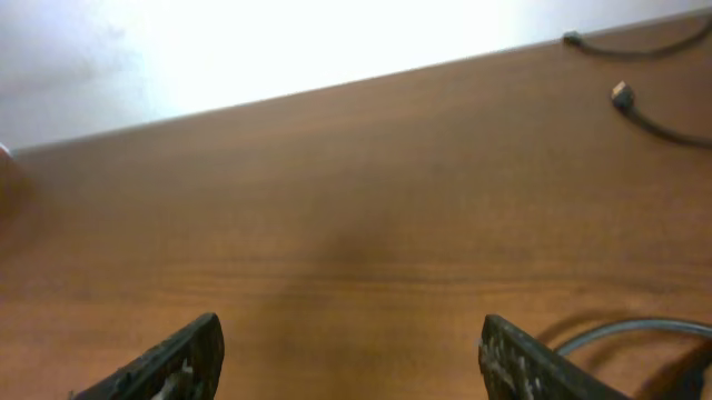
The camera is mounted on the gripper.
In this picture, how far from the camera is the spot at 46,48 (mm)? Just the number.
680
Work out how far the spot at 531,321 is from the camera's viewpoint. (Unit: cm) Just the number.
23.9
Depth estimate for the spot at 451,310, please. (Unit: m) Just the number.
0.262
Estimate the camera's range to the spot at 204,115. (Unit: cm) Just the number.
70.9
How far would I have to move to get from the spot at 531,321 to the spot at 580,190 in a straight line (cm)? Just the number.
13.6
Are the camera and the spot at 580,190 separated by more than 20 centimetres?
yes
